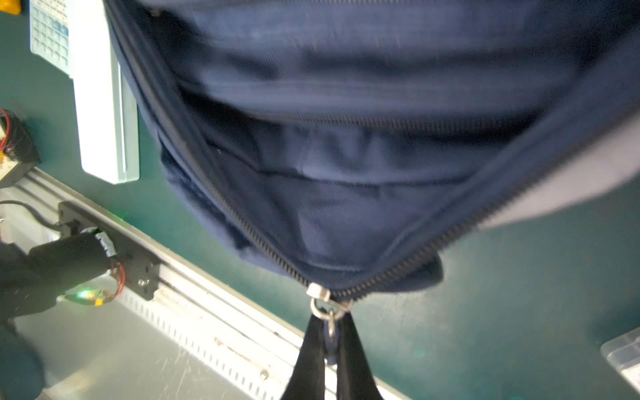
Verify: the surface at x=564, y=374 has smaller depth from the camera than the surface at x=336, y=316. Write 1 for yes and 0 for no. 0
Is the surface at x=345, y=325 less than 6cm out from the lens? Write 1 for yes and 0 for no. 0
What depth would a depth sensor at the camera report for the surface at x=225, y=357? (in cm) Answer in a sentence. Its depth is about 31.2cm.
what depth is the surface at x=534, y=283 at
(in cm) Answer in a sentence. The surface at x=534, y=283 sits about 17.5cm away.
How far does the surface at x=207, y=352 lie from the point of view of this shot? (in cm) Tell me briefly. Somewhere near 32.2cm.
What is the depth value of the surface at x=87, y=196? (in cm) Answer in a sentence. That's 34.8cm.
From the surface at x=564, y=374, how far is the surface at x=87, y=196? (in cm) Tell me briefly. Around 60.5cm, point to point.
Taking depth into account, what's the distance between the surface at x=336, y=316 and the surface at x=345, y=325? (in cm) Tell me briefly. 0.6cm
